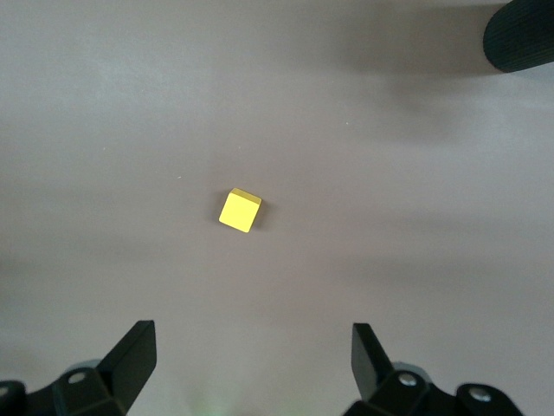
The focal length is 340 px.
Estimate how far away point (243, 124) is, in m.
0.534
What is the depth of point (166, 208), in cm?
57.0
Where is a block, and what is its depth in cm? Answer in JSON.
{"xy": [240, 211], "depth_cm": 51.5}
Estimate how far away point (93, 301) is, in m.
0.613
